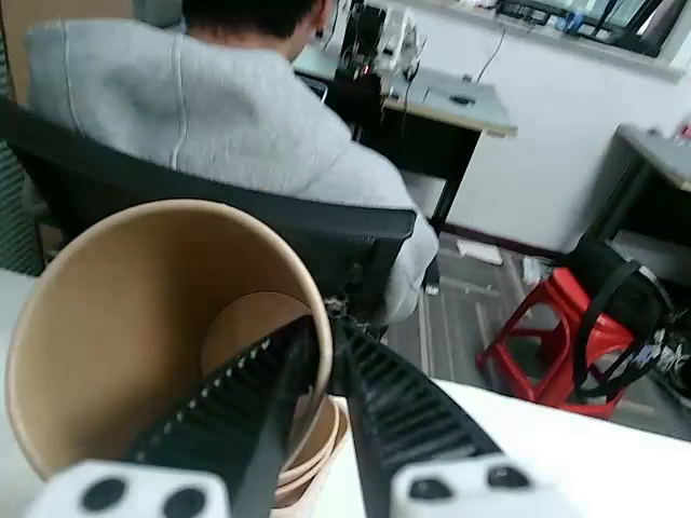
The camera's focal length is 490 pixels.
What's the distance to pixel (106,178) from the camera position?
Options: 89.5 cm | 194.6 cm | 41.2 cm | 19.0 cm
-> 41.2 cm
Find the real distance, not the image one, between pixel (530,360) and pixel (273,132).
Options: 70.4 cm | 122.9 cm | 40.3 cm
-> 122.9 cm
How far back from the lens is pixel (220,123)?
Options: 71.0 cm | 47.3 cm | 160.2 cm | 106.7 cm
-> 47.3 cm
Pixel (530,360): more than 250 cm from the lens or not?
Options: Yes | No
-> No
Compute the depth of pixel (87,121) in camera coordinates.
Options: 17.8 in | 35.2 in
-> 17.8 in
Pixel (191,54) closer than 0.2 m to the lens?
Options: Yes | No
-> No
